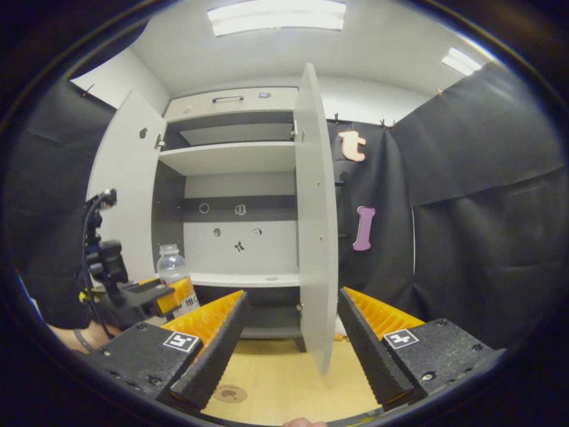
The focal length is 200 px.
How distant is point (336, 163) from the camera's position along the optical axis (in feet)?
3.70

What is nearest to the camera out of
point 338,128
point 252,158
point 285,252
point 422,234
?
point 252,158

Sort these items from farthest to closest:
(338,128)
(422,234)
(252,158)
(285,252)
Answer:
1. (338,128)
2. (422,234)
3. (285,252)
4. (252,158)

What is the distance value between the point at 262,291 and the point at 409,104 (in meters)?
2.33

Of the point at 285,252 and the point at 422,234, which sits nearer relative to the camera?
the point at 285,252

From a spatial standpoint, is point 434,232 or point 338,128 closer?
point 434,232

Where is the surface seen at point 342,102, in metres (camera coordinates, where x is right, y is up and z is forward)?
(0.496, 1.082, 1.324)

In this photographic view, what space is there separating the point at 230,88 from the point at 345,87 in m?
1.45

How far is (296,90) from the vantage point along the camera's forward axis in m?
0.58

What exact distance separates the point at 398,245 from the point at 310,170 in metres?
1.02

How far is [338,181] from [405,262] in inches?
29.89

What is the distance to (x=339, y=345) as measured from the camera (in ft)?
1.88

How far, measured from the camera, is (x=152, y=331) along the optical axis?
0.203 ft

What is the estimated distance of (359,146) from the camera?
1.16 meters

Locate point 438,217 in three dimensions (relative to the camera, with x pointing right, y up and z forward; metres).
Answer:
(0.902, -0.018, 0.849)

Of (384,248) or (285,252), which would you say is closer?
(285,252)

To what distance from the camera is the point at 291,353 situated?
489 mm

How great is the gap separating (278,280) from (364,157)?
3.407ft

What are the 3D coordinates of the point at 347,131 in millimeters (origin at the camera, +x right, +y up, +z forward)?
(437, 654, 1177)

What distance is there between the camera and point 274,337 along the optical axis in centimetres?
52.5

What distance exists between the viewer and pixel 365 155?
1.14 m

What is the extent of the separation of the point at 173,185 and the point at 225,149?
29.9 centimetres

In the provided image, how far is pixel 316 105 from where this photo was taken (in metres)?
0.29
